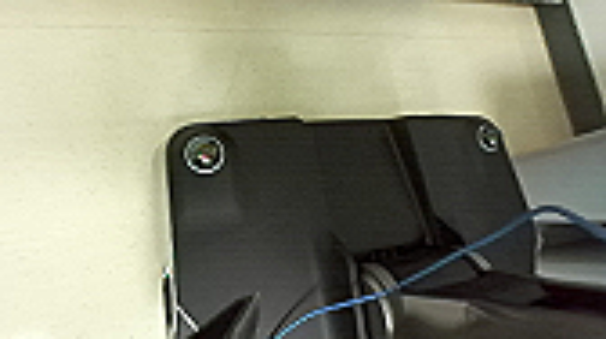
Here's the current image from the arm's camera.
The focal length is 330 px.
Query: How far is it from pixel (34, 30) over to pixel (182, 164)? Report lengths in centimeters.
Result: 53.8 cm
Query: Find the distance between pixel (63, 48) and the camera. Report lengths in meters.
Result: 0.696 m
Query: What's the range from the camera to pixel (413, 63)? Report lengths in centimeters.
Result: 99.6 cm
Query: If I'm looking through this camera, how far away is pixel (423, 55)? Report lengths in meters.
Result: 1.014 m
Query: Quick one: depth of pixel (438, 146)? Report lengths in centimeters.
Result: 60.6 cm
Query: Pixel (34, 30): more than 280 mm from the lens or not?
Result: yes
